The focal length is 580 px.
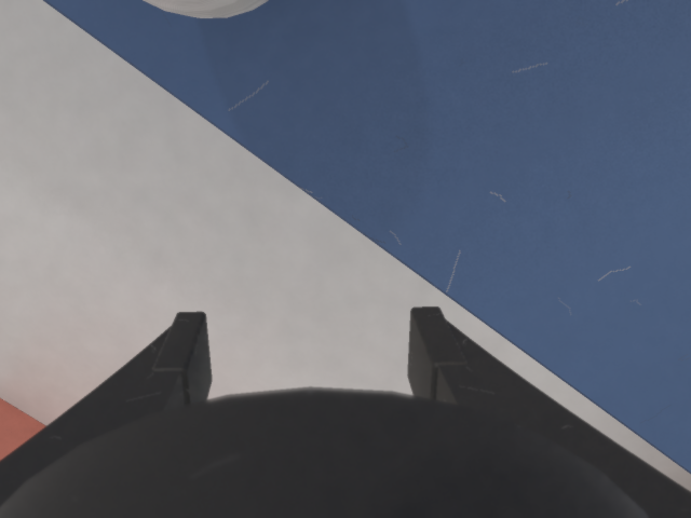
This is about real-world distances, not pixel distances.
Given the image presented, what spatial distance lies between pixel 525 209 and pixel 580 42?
5.7 cm

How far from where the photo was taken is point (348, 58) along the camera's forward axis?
0.193 meters

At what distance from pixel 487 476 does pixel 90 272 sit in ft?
5.054

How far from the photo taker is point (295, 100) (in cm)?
20.3

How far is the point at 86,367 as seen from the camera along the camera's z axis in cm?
162.8

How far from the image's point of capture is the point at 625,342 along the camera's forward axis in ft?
0.768

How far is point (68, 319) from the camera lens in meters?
1.537

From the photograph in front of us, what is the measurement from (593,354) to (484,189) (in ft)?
0.280

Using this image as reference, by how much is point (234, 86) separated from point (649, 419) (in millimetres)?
214

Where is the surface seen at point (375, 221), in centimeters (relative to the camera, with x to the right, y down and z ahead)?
(1.1, -1.4, 22.3)

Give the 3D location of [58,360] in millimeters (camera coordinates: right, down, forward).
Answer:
(-831, 296, 1634)

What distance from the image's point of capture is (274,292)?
137.0cm

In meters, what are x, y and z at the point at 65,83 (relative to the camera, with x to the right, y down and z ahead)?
(-0.581, -0.364, 1.170)

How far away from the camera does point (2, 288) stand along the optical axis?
4.977 feet

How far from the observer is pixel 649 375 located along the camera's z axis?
0.240m

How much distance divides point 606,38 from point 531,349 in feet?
0.396

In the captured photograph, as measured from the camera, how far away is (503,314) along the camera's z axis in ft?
0.775

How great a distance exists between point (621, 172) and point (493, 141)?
0.042 meters
